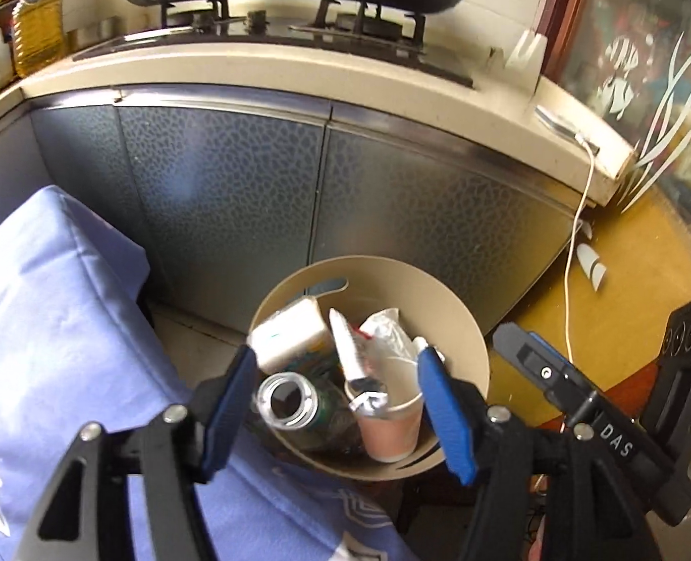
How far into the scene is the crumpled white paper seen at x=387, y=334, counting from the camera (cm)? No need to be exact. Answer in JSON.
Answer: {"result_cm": 28}
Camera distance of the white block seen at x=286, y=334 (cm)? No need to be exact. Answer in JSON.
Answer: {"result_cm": 22}
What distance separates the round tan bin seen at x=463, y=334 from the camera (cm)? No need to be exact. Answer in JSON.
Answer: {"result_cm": 29}
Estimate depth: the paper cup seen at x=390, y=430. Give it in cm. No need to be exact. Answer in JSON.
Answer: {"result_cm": 24}
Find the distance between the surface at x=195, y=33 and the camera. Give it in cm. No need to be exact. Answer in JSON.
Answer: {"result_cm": 33}
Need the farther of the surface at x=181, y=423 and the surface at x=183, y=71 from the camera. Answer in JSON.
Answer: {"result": "surface at x=183, y=71"}
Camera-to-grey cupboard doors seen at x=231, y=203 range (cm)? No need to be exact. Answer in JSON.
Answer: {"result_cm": 47}
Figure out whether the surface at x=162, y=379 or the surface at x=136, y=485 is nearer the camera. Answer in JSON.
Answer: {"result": "surface at x=136, y=485"}
